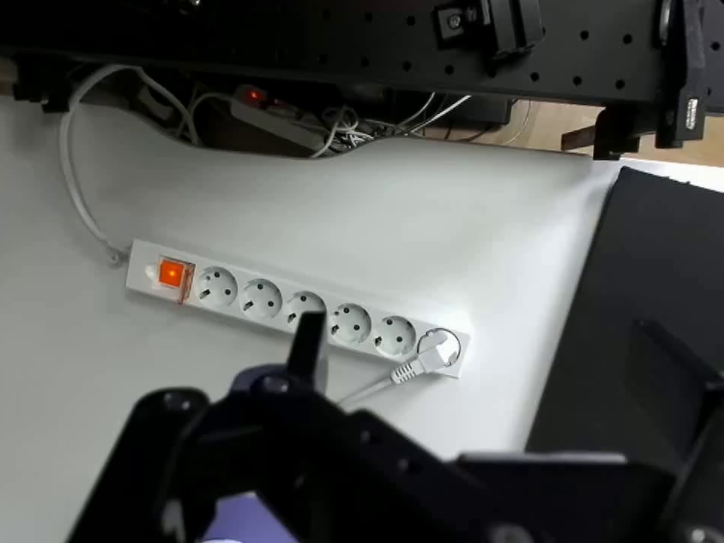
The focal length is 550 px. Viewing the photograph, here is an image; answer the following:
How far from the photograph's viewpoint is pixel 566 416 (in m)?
0.549

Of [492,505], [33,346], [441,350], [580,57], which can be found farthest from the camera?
[33,346]

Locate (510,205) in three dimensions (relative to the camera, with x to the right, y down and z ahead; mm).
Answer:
(142, -63, 523)

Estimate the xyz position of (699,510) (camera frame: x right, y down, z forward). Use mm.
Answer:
(45, 32, 73)

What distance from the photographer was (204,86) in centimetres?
51.2

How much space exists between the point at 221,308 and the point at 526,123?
33.3 cm

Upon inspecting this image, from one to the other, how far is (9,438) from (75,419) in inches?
3.01

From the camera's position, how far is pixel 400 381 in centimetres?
49.7

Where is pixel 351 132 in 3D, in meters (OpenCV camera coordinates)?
(-0.010, -0.128, 0.511)

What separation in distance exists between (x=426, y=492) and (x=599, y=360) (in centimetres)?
51.1

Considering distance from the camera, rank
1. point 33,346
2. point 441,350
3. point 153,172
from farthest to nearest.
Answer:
point 33,346 → point 153,172 → point 441,350

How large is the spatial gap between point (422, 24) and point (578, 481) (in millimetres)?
356

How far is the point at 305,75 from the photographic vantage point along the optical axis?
0.400 meters

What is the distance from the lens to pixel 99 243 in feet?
1.801

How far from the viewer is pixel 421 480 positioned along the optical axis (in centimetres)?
8.2

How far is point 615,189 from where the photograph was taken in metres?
0.504

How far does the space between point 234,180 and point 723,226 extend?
457 mm

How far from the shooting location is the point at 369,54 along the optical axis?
1.273 feet

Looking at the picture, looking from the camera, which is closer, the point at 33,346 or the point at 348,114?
the point at 348,114

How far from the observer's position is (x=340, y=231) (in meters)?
0.536

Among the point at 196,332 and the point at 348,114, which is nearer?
the point at 348,114

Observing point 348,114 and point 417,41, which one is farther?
point 348,114

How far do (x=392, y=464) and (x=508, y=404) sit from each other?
0.508 metres
